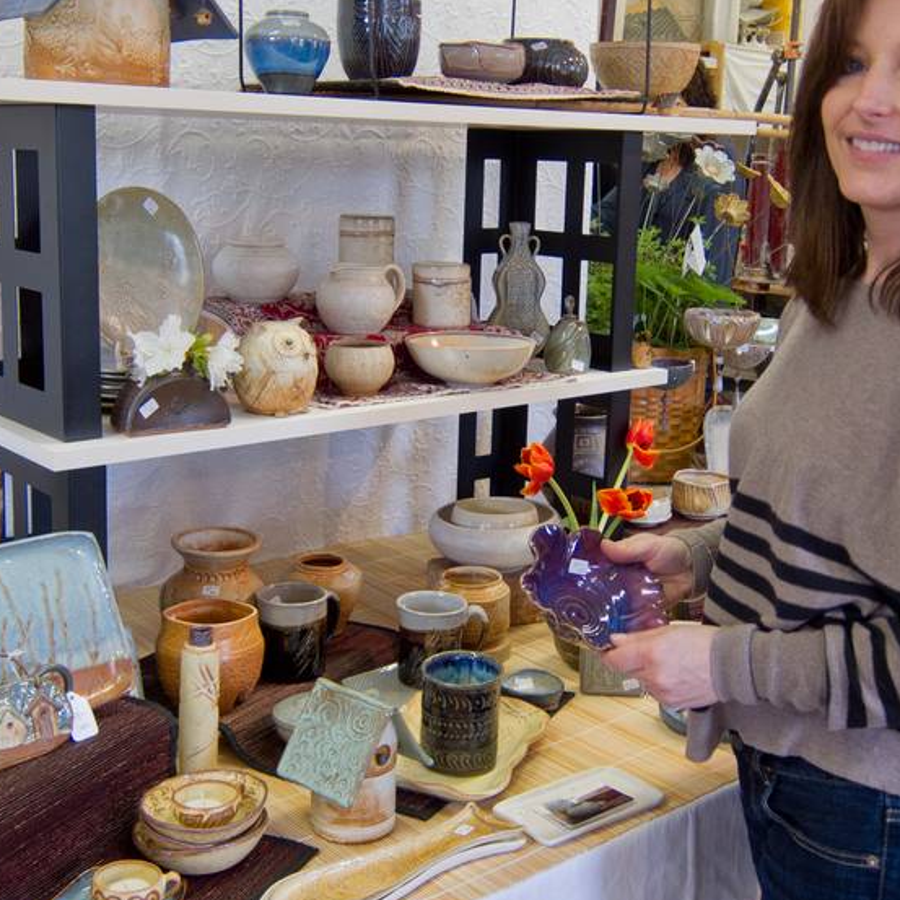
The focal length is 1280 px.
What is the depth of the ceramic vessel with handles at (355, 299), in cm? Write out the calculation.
Opposite edges: (315, 297), (405, 297)
Real span: about 13.0 cm
Apparent span = 405 - 315 = 90 px
Distance from the camera = focal length * real span / apparent span = 1280 * 13.0 / 90 = 184.9 cm
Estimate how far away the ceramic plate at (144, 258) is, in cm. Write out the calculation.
Opposite edges: (123, 187), (127, 349)
Real span: about 21.6 cm
Apparent span = sqrt((127 - 123)^2 + (349 - 187)^2) = 162 px
Distance from the camera = focal length * real span / apparent span = 1280 * 21.6 / 162 = 170.7 cm
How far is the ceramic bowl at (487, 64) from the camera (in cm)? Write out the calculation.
Opposite edges: (438, 59), (526, 64)
Real span: about 12.5 cm
Apparent span = sqrt((526 - 438)^2 + (64 - 59)^2) = 88 px
Distance from the camera = focal length * real span / apparent span = 1280 * 12.5 / 88 = 181.8 cm
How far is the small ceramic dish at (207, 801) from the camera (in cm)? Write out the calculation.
Opposite edges: (172, 802), (241, 802)
Real span: about 6.9 cm
Apparent span = 241 - 172 = 69 px
Distance from the camera = focal length * real span / apparent span = 1280 * 6.9 / 69 = 128.0 cm
